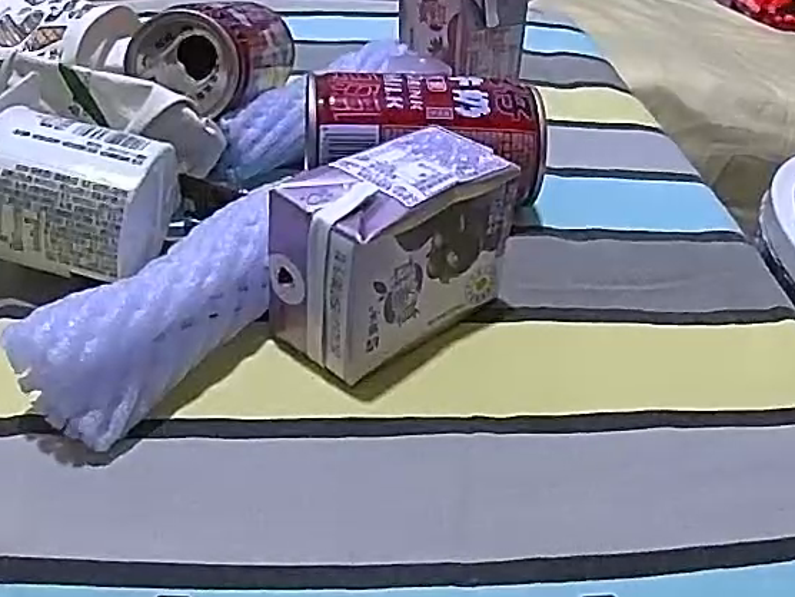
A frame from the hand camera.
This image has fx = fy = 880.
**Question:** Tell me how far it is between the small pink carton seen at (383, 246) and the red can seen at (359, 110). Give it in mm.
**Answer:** Roughly 91 mm.

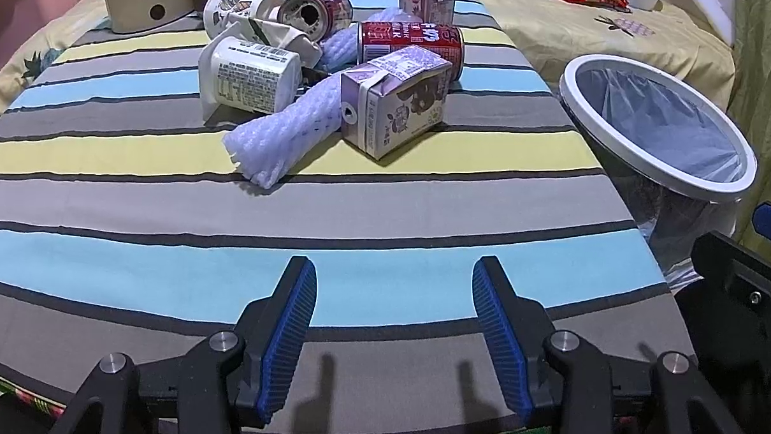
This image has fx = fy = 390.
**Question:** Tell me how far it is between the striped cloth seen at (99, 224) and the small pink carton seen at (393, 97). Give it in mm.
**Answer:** Roughly 201 mm.

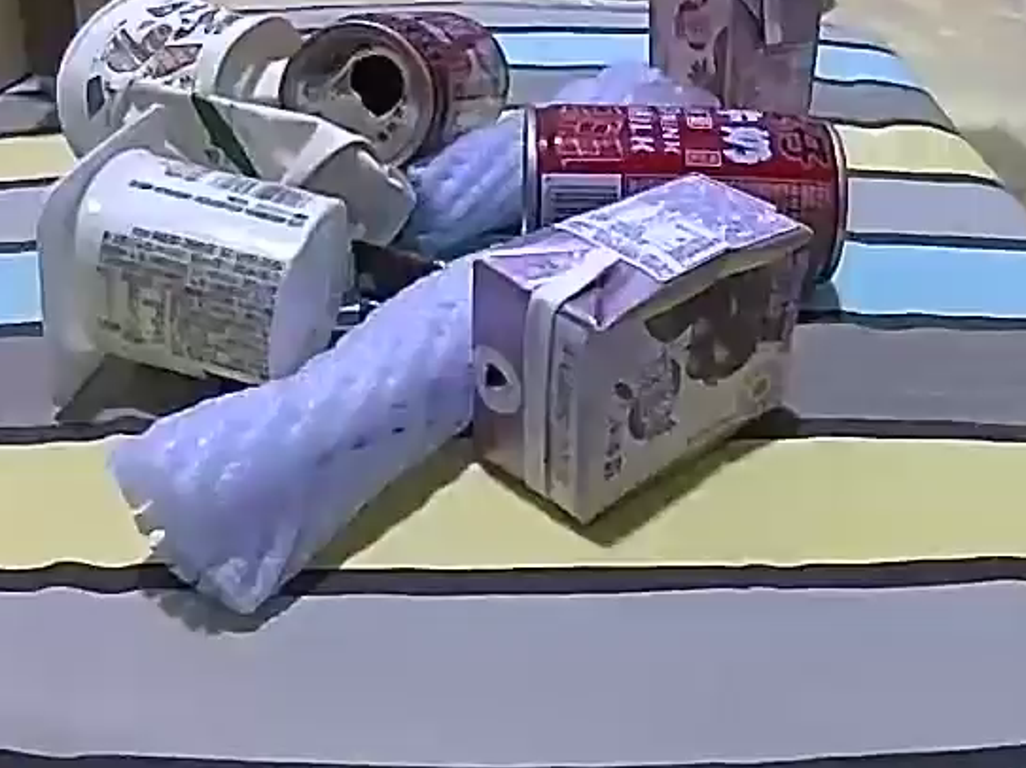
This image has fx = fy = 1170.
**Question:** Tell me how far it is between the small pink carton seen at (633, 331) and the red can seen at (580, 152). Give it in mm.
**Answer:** Roughly 90 mm.

